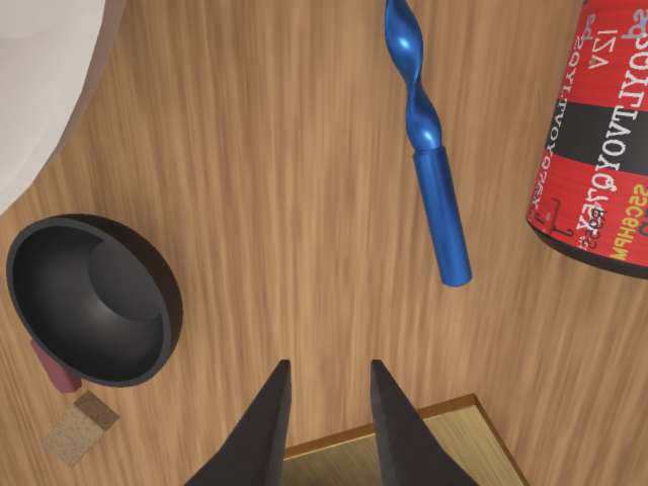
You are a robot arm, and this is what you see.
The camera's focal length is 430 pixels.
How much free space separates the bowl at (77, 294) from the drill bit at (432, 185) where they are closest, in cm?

11.1

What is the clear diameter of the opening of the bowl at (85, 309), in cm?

7.9

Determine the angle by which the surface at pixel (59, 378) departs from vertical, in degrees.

89

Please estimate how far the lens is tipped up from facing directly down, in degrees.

26

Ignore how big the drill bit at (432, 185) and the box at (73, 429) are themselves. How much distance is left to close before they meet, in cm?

21.5

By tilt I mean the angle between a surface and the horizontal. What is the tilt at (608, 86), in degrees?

51

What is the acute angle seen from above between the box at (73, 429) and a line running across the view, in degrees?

49

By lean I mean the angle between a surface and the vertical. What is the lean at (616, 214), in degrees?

60

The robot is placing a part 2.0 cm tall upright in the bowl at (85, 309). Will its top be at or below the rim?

Yes

